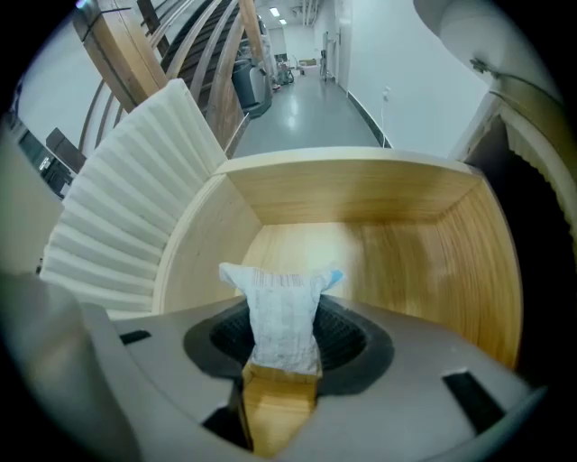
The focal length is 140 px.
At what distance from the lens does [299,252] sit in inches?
6.73

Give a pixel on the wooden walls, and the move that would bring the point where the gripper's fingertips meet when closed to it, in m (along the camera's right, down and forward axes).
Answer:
(194, 261), offset (-0.071, -0.026, -0.007)

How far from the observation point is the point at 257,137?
1192 millimetres

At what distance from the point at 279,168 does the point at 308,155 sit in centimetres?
2.4

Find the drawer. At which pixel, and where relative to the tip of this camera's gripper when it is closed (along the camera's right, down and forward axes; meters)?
[361,198], offset (0.083, -0.084, 0.021)

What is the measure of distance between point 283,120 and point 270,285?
174.7 centimetres

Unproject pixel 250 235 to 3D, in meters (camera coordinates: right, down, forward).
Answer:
(-0.050, 0.008, 0.178)

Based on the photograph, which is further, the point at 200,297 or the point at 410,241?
the point at 410,241

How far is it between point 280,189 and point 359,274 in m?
0.129

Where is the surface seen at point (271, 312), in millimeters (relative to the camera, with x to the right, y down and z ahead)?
(-10, 51, 75)

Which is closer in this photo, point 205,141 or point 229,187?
point 205,141

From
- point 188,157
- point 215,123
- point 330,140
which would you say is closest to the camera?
point 188,157

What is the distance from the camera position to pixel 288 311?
78 mm

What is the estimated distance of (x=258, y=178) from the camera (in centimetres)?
10.9

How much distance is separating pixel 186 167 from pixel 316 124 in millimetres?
1579

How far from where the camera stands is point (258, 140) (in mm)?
1171

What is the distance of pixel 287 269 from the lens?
16.4 cm

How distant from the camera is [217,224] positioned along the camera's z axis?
118mm

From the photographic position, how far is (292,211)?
0.161m
